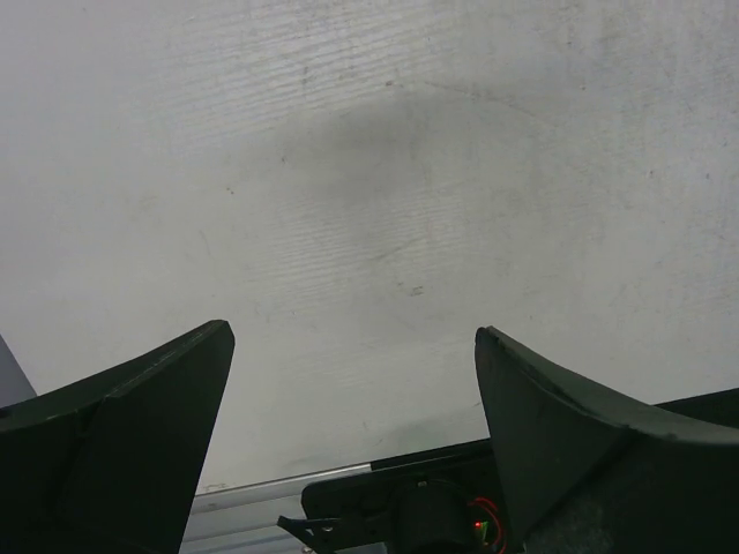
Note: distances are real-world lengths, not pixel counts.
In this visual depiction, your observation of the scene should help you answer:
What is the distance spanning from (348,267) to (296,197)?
0.056 meters

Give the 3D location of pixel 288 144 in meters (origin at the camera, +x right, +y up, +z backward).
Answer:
(-0.047, 0.081, -0.268)

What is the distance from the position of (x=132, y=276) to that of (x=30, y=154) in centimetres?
9.0

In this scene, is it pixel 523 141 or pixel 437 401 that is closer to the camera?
pixel 523 141

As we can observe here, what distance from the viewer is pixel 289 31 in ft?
0.806

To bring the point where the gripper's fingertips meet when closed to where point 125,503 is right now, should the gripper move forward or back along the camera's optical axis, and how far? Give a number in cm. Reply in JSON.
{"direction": "back", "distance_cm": 6.3}

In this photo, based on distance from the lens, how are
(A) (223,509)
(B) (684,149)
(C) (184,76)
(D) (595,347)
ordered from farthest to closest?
(A) (223,509), (D) (595,347), (B) (684,149), (C) (184,76)

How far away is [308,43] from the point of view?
0.248m

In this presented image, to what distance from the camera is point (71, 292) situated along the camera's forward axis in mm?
300

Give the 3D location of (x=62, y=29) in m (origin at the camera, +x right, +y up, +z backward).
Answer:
(-0.164, 0.136, -0.242)

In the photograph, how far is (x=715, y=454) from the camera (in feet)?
0.151

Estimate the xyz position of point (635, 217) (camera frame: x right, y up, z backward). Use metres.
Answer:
(0.174, 0.042, -0.292)

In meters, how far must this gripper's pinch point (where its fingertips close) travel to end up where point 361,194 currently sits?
0.149

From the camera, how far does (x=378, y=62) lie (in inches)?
9.95

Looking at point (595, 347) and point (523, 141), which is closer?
point (523, 141)

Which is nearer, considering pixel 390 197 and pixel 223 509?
pixel 390 197

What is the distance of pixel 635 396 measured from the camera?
0.346 metres

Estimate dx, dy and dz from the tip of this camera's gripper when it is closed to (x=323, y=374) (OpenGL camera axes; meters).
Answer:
(-0.026, -0.050, -0.180)

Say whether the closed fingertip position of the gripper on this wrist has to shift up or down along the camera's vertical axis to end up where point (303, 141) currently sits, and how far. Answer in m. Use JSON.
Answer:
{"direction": "up", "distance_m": 0.100}

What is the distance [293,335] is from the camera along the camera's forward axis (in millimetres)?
317

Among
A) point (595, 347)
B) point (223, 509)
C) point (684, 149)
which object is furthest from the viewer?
point (223, 509)

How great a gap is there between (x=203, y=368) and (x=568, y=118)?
0.249 m

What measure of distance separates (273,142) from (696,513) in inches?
10.18

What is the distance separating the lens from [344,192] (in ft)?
0.917

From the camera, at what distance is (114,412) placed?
8.3cm

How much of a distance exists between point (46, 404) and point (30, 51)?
0.841 feet

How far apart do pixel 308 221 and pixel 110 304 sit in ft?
0.484
